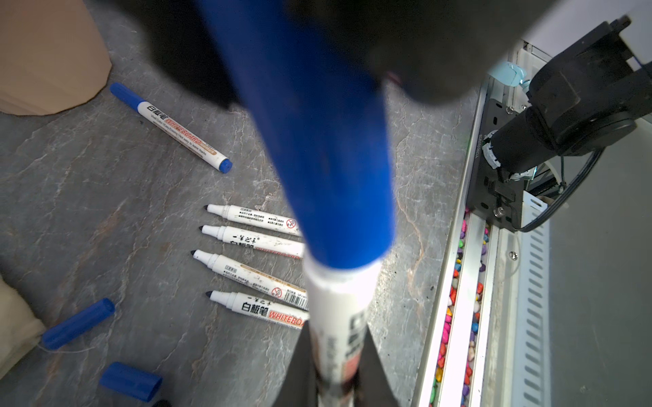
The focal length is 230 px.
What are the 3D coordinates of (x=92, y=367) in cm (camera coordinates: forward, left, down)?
(16.1, 16.7, 11.0)

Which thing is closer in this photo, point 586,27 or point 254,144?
point 254,144

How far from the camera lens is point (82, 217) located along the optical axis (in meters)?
0.19

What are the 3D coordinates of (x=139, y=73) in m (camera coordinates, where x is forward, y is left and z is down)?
(0.248, 0.207, -0.128)

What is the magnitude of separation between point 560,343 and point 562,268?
84 mm

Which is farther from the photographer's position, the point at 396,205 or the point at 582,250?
the point at 582,250

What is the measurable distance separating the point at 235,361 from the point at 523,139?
36.4cm

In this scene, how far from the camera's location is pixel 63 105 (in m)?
0.21

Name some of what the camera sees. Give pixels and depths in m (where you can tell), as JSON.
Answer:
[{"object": "blue cap", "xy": [318, 158]}, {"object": "sixth pen", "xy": [177, 132], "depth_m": 0.220}]

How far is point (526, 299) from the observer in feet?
0.84

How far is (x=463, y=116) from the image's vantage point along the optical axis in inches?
13.38

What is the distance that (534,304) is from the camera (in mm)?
256

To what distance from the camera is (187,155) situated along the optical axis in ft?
0.75

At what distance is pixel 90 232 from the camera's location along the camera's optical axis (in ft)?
0.62

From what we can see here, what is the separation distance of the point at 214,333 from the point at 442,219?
0.829 ft

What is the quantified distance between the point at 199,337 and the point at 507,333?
294 mm

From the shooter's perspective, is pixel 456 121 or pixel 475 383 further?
pixel 456 121

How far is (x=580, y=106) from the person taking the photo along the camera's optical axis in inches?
8.13
